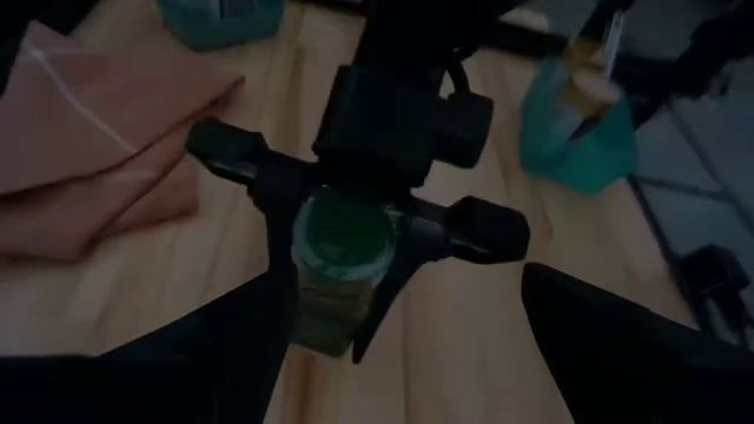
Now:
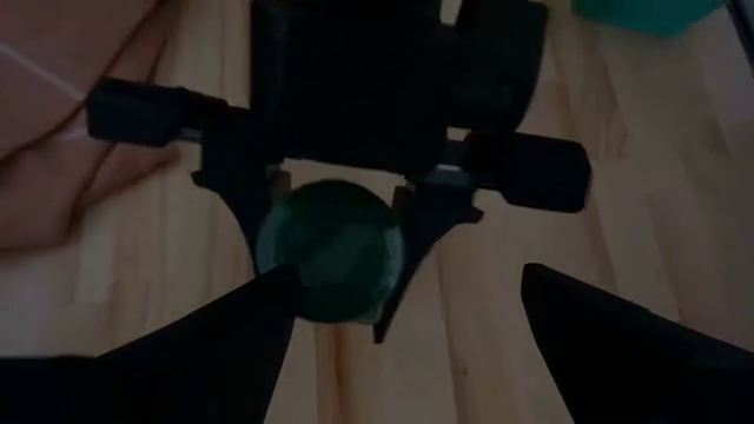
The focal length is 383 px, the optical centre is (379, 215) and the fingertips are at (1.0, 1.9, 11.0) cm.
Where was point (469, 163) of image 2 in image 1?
[447, 223]
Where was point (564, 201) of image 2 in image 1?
[510, 248]
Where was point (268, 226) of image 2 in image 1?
[299, 221]
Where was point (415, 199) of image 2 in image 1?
[400, 237]
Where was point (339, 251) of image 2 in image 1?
[350, 245]
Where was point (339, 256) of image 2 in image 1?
[350, 248]
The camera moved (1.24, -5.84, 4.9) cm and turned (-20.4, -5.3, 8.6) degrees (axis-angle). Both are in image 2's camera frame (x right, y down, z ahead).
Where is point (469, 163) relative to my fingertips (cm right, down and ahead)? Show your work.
Same point in image 1: (447, 223)
Lens distortion: small
Without the rotation = (447, 223) rotated by (20.4, 5.3, -8.6) degrees = (480, 66)
Disparity in y = 66 − 163 = -97 px
Pixels from centre = 66 − 215 = -149 px
Depth = (focal length × move down − pixels from centre × move ahead) / disparity = (383 × (-5.84) − (-149) × 4.9) / (-97) = (-2236.72 − (-730.1)) / (-97) = -1506.62 / (-97) = 15.5 cm
Right of the camera = (x − centre x) × depth / focal length = (469 − 379) × 15.5 / 383 = 3.6 cm
Down from the camera = (y − centre y) × depth / focal length = (163 − 215) × 15.5 / 383 = -2.1 cm
From the fingertips = (right, down, depth) − fingertips = (3.6, -2.1, 15.5) − (1.0, 1.9, 11.0) = (2.6, -4.0, 4.5) cm
Between the fingers? no
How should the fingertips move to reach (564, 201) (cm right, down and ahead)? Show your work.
Same point in image 1: (510, 248)
Lens distortion: small
Without the rotation = (510, 248) rotated by (20.4, 5.3, -8.6) degrees = (551, 83)
Disparity in y = 83 − 201 = -118 px
Pixels from centre = 83 − 215 = -132 px
Depth = (focal length × move down − pixels from centre × move ahead) / disparity = (383 × (-5.84) − (-132) × 4.9) / (-118) = (-2236.72 − (-646.8)) / (-118) = -1589.92 / (-118) = 13.5 cm
Right of the camera = (x − centre x) × depth / focal length = (564 − 379) × 13.5 / 383 = 6.5 cm
Down from the camera = (y − centre y) × depth / focal length = (201 − 215) × 13.5 / 383 = -0.5 cm
From the fingertips = (right, down, depth) − fingertips = (6.5, -0.5, 13.5) − (1.0, 1.9, 11.0) = (5.5, -2.4, 2.5) cm
Between the fingers? no
